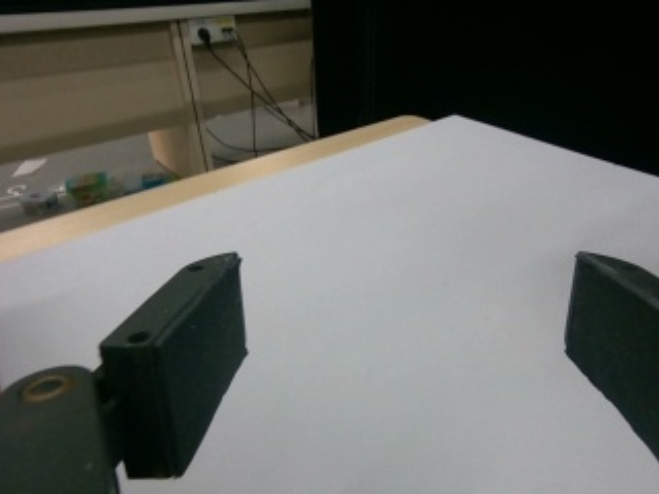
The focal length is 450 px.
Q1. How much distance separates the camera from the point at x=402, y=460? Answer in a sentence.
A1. It's roughly 22.4 cm from the lens.

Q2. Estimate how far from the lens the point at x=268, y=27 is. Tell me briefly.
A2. Estimated at 172.8 cm.

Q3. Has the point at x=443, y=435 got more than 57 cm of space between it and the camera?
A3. No.

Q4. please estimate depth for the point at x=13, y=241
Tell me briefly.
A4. Approximately 43.8 cm.

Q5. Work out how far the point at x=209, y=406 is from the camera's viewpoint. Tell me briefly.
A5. Depth: 8.2 cm.

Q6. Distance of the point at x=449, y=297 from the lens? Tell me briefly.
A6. 32.9 cm, roughly.

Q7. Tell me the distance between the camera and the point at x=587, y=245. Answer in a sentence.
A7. I'd estimate 38.0 cm.

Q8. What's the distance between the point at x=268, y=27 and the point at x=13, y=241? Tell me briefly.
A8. About 153.9 cm apart.

